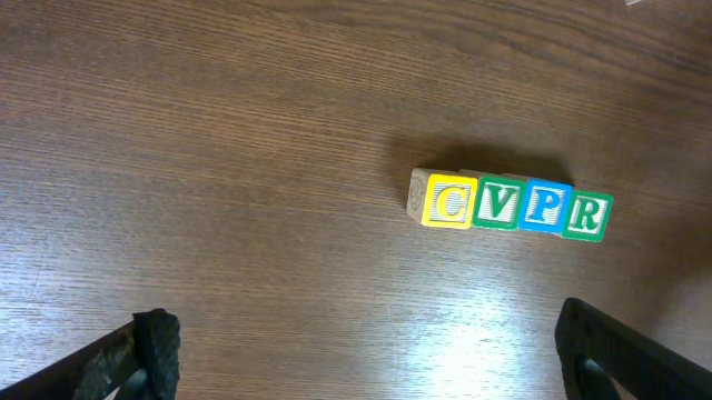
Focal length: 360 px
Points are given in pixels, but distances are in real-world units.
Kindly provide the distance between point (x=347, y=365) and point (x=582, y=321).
19.5 cm
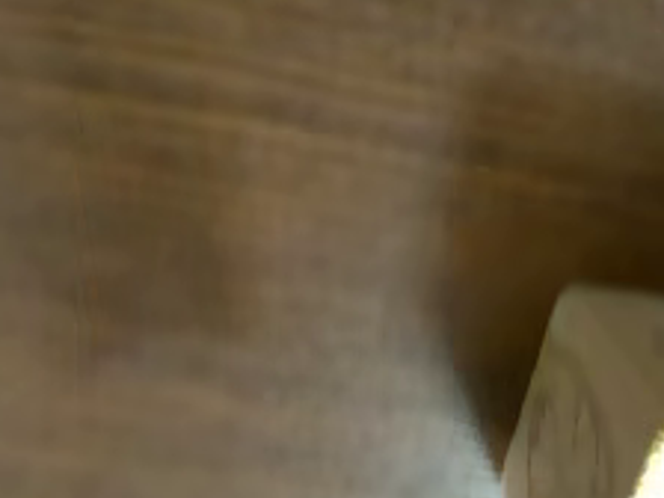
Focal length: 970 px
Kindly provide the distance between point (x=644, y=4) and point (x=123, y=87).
5.5 cm
